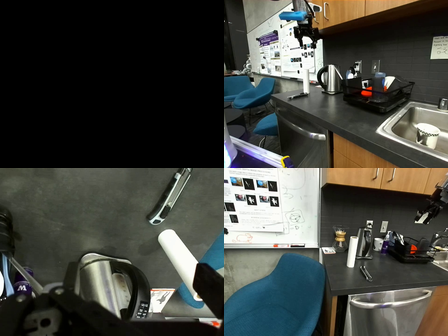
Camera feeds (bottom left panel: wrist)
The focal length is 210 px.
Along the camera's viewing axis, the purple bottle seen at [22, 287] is 53.7cm out.
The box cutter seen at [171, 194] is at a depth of 51.1cm.
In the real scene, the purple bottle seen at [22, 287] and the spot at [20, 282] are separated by 1.9cm, point to point.
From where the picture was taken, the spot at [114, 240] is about 57.7cm away.
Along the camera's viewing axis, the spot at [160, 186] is 50.5cm out.
